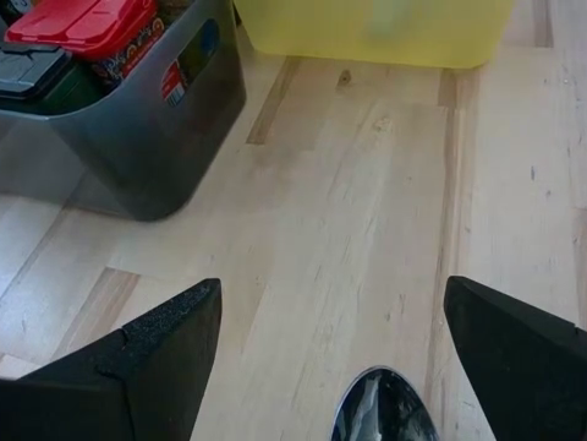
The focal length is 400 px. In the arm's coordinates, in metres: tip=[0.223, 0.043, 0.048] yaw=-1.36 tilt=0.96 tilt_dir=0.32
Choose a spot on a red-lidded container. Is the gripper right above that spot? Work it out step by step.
Red-lidded container: pixel (108, 31)
Where the gripper would land: (346, 359)
Gap right in the picture ~ -0.091 m
Gap up in the picture ~ 0.120 m
Picture right, in the arm's axes = (cos(yaw), sin(yaw)) = (cos(-1.36), sin(-1.36)) = (0.209, -0.978)
Picture up, in the arm's axes = (-sin(yaw), cos(yaw)) = (0.978, 0.209)
Move = gap right * picture right + gap up * picture up = -0.091 * (0.209, -0.978) + 0.120 * (0.978, 0.209) = (0.098, 0.114) m
Target = tip + move = (0.223, 0.043) + (0.098, 0.114) = (0.321, 0.157) m
Length of the move = sqrt(0.098**2 + 0.114**2) = 0.150 m
Lined up (within 0.02 m)? 0.150 >= 0.02, so no
